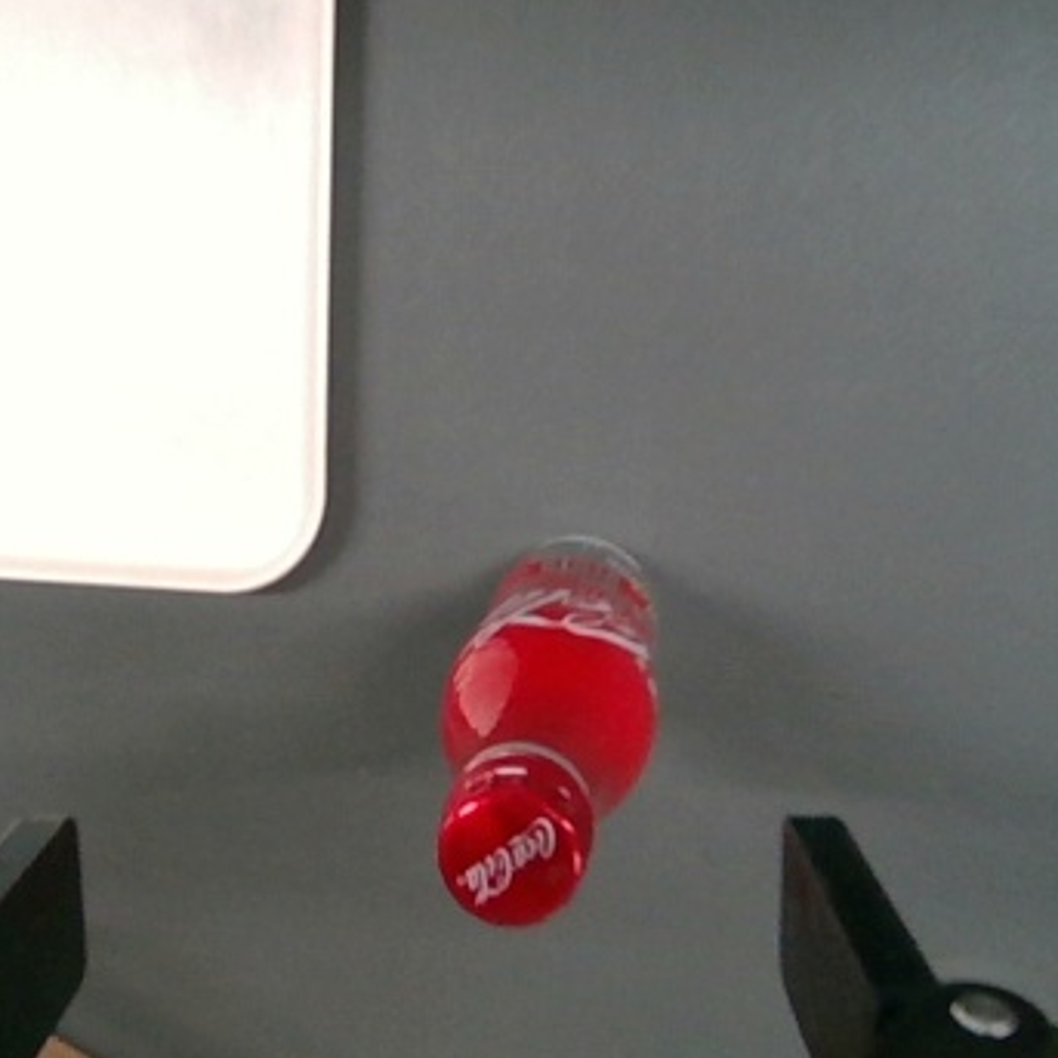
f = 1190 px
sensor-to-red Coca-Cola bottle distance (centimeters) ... 25.5
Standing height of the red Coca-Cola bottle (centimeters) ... 18.3
